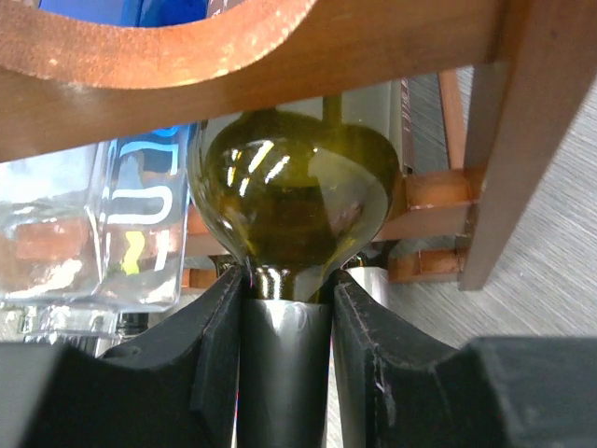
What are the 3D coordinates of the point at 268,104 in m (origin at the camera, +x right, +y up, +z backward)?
(-0.007, 0.027, -0.090)

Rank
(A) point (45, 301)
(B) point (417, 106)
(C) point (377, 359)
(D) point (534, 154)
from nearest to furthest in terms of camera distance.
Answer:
(C) point (377, 359) < (D) point (534, 154) < (A) point (45, 301) < (B) point (417, 106)

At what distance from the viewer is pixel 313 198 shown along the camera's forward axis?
0.11 metres

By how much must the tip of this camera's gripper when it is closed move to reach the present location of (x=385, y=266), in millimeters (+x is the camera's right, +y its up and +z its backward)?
(61, -8, -113)

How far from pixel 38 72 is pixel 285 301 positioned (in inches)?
3.17

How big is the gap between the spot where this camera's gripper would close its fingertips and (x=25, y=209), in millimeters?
103

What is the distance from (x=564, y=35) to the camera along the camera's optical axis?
69 mm

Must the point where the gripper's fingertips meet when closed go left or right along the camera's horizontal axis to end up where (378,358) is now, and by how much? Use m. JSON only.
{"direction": "right", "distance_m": 0.018}

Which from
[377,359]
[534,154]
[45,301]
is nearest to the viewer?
[377,359]

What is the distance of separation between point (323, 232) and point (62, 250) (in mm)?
101

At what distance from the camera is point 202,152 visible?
4.71 inches

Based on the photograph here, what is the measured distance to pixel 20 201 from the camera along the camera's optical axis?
0.499 feet

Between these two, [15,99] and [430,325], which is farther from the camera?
[430,325]

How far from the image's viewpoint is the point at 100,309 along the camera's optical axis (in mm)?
150

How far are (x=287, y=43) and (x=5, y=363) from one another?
0.212 feet

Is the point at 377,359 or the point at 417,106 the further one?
the point at 417,106

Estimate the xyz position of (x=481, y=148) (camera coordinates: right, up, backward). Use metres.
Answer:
(0.051, 0.021, -0.113)

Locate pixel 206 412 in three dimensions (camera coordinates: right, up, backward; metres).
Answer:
(-0.019, -0.038, -0.081)

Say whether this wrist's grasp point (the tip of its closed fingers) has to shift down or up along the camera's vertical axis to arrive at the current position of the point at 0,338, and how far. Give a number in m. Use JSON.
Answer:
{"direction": "down", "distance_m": 0.095}

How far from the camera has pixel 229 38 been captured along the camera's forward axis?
0.08 metres

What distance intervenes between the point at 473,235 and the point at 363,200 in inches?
2.72

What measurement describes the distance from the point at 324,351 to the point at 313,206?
0.144 feet

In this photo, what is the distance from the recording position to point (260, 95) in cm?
8.8

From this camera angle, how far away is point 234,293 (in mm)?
119

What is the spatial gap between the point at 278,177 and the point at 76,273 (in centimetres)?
9.0

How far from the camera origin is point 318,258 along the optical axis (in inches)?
4.75

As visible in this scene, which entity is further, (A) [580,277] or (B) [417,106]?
(B) [417,106]
